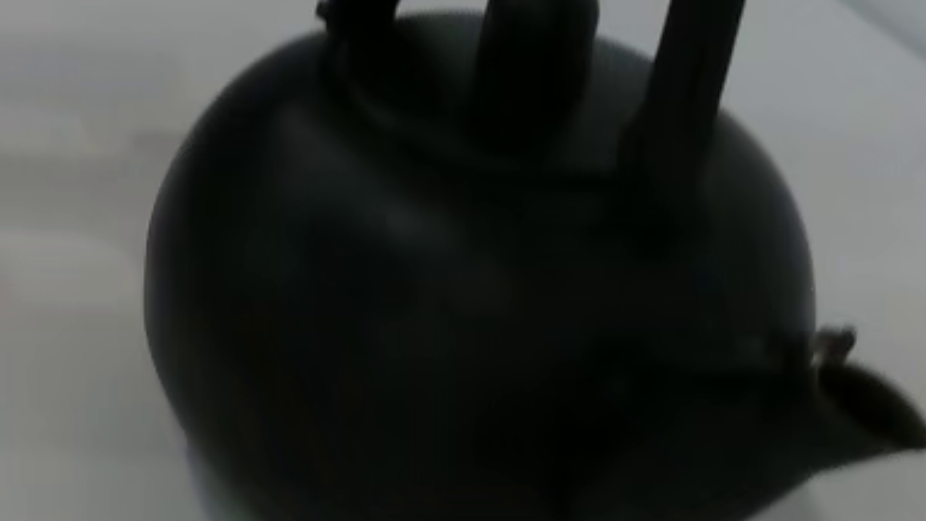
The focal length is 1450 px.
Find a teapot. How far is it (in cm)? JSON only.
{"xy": [485, 332], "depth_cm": 23.4}
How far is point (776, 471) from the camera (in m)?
0.21
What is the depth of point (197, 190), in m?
0.27
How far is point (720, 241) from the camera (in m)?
0.24
